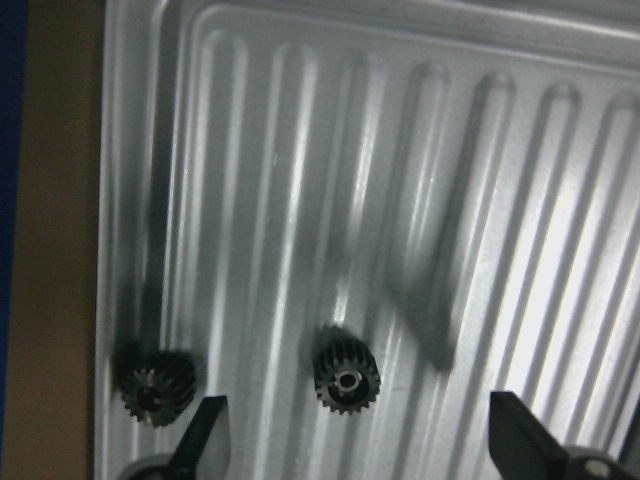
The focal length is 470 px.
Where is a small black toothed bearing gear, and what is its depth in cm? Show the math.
Pixel: (345, 369)
Endpoints: (336, 338), (354, 411)
Apparent size = √((354 − 336)² + (411 − 338)²) = 75 px
Physical size ≈ 2.4 cm
Depth = focal length × physical size ÷ apparent size = 470 × 2.4 ÷ 75 = 15.0 cm
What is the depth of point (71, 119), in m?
0.140
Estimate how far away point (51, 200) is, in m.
0.145
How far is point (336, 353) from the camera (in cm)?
15.2
